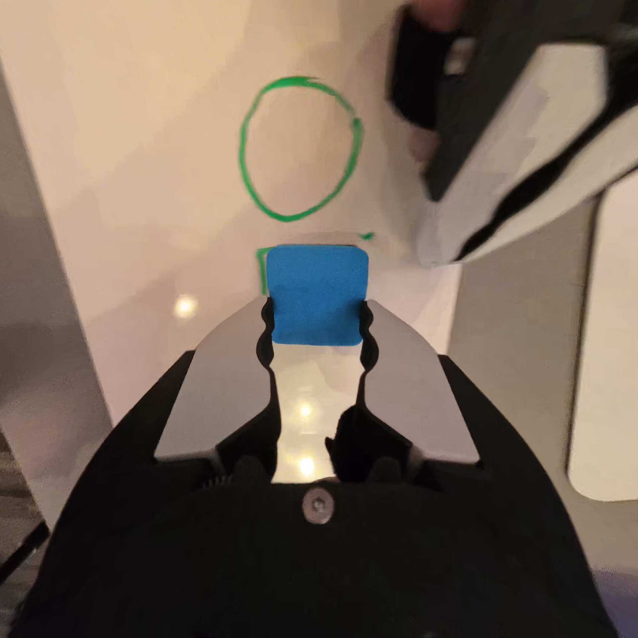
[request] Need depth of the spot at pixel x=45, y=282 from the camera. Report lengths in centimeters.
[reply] 16.3 centimetres
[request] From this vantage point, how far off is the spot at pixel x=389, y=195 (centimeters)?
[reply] 13.7 centimetres
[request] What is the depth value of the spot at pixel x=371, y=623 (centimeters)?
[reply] 3.8 centimetres
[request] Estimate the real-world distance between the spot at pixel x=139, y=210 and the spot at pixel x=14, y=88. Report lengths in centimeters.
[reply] 7.5 centimetres
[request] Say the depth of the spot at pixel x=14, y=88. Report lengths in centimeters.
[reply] 13.1 centimetres
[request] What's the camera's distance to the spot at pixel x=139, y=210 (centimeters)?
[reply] 14.6 centimetres
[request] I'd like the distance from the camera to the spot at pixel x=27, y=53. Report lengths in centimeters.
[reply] 12.6 centimetres
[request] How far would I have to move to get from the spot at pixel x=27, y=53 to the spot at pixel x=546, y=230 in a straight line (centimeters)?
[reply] 26.7 centimetres
